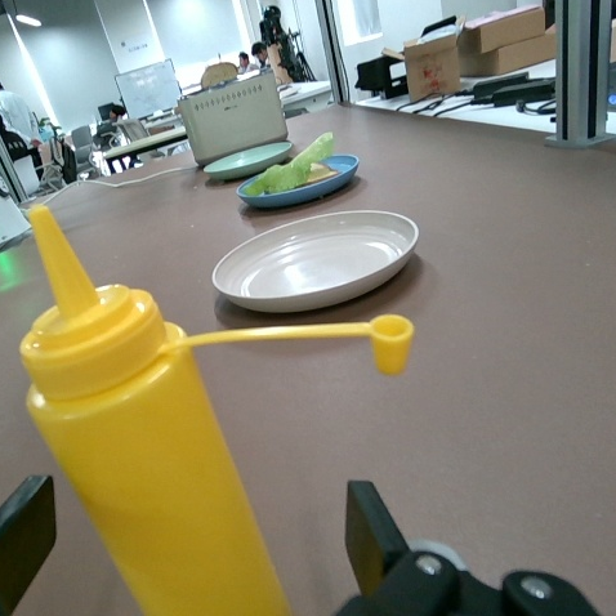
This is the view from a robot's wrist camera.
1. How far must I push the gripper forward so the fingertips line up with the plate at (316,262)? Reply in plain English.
The plate at (316,262): 35.1 cm.
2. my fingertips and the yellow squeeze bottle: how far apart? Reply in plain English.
I'd put it at 5.8 cm.
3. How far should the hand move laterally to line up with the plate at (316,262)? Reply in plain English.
Just about 9.3 cm to the right.
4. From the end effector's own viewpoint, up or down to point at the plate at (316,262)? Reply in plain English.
Direction: up.
